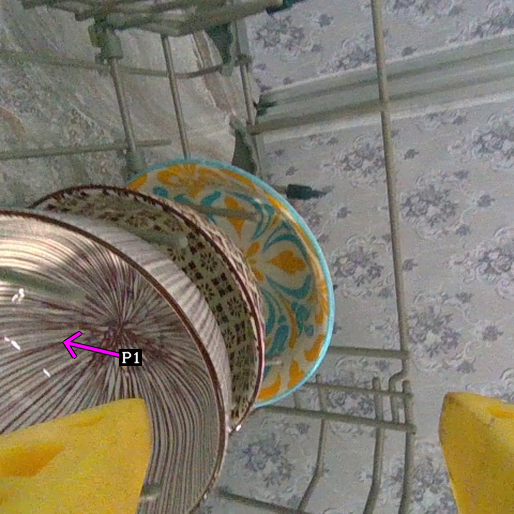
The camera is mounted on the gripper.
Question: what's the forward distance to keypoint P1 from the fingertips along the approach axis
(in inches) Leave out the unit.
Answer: 2.6

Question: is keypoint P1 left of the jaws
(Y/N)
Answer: Y.

